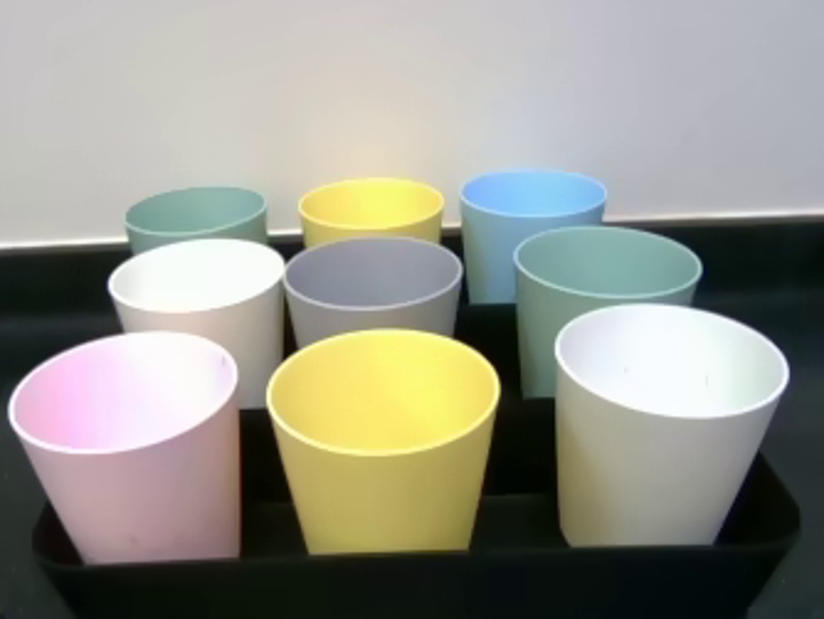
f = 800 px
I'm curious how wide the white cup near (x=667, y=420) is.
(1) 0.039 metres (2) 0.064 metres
2
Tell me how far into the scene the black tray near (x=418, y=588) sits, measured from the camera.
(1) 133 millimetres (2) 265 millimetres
2
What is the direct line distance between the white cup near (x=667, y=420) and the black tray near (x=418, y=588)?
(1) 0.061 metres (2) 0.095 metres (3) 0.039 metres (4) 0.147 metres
2
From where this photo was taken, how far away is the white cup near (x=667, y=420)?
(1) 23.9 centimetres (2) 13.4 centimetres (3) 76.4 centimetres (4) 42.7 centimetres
1
